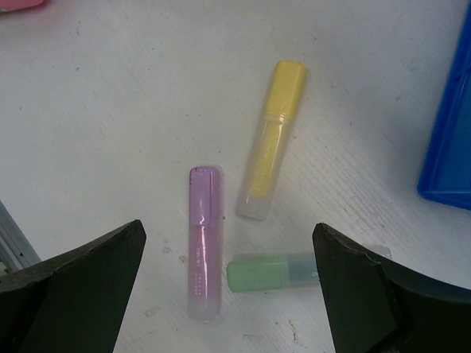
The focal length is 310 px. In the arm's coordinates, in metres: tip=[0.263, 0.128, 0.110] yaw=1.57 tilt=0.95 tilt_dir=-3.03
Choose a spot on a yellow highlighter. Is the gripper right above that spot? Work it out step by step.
Yellow highlighter: pixel (274, 131)
Going straight down, the gripper lands at: (252, 223)
Gap right in the picture ≈ 0.017 m
Gap up in the picture ≈ 0.067 m
Picture right, in the arm's axes = (cos(yaw), sin(yaw)) = (cos(1.57), sin(1.57)) = (0.001, 1.000)
Picture up, in the arm's axes = (-sin(yaw), cos(yaw)) = (-1.000, 0.001)
Move = gap right × picture right + gap up × picture up = 0.017 × (0.001, 1.000) + 0.067 × (-1.000, 0.001) = (-0.067, 0.017) m
New position = tip + move = (0.263, 0.128) + (-0.067, 0.017) = (0.196, 0.145) m
Distance to move = √((-0.067)² + 0.017²) = 0.069 m
Lined up (within 0.02 m)? 0.069 ≥ 0.02, so no
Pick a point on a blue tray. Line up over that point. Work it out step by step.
Blue tray: pixel (457, 178)
Going straight down, the gripper lands at: (252, 223)
Gap right in the picture ≈ 0.121 m
Gap up in the picture ≈ 0.029 m
Picture right, in the arm's axes = (cos(yaw), sin(yaw)) = (cos(1.57), sin(1.57)) = (0.001, 1.000)
Picture up, in the arm's axes = (-sin(yaw), cos(yaw)) = (-1.000, 0.001)
Move = gap right × picture right + gap up × picture up = 0.121 × (0.001, 1.000) + 0.029 × (-1.000, 0.001) = (-0.029, 0.121) m
New position = tip + move = (0.263, 0.128) + (-0.029, 0.121) = (0.234, 0.249) m
Distance to move = √((-0.029)² + 0.121²) = 0.124 m
Lined up before moving (within 0.02 m)? 0.124 ≥ 0.02, so no
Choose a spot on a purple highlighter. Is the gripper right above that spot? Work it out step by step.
Purple highlighter: pixel (204, 234)
Going straight down, the gripper lands at: (252, 223)
Gap right in the picture ≈ -0.034 m
Gap up in the picture ≈ -0.008 m
Picture right, in the arm's axes = (cos(yaw), sin(yaw)) = (cos(1.57), sin(1.57)) = (0.001, 1.000)
Picture up, in the arm's axes = (-sin(yaw), cos(yaw)) = (-1.000, 0.001)
Move = gap right × picture right + gap up × picture up = -0.034 × (0.001, 1.000) + (-0.008) × (-1.000, 0.001) = (0.008, -0.034) m
New position = tip + move = (0.263, 0.128) + (0.008, -0.034) = (0.271, 0.094) m
Distance to move = √(0.008² + (-0.034)²) = 0.035 m
Lined up (within 0.02 m)? 0.035 ≥ 0.02, so no
